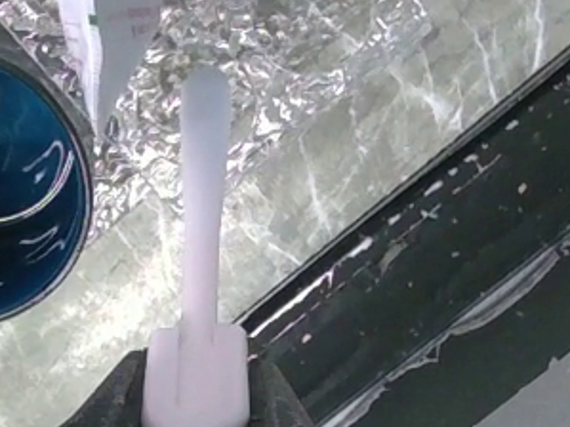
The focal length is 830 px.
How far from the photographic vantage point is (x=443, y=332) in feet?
1.279

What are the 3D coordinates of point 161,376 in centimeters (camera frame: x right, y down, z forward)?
(-1.9, 2.5, 12.4)

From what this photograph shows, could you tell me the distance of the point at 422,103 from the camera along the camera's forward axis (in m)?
0.357

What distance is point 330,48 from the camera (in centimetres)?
34.0

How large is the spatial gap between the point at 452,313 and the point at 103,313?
161mm

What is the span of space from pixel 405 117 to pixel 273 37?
2.64 inches

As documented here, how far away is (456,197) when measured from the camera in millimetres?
373

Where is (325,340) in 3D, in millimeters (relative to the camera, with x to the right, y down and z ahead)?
(18, 59, 382)

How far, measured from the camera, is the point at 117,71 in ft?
0.590

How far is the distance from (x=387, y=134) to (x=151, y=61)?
10.4 centimetres

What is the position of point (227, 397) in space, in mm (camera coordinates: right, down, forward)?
(-9, 28, 121)

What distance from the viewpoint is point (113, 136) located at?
334mm

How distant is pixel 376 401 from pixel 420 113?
0.138 m

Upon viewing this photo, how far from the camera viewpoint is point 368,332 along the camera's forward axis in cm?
38.5

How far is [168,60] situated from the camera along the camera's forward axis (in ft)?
1.074

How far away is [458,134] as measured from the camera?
1.196ft

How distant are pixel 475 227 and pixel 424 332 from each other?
5.5 centimetres
